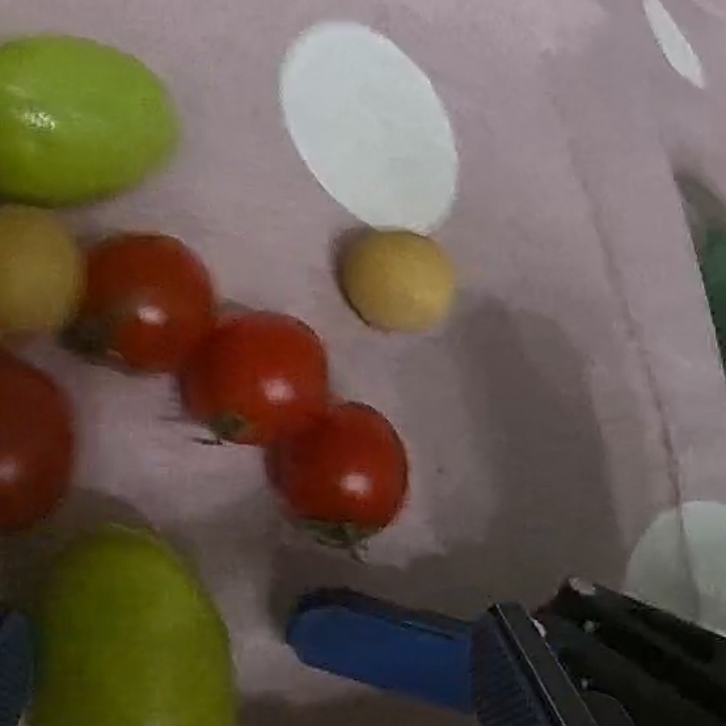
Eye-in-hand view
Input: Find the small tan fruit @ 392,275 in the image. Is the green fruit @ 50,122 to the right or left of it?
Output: Left.
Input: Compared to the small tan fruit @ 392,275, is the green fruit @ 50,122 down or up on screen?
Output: Up.
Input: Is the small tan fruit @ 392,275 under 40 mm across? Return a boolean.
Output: True
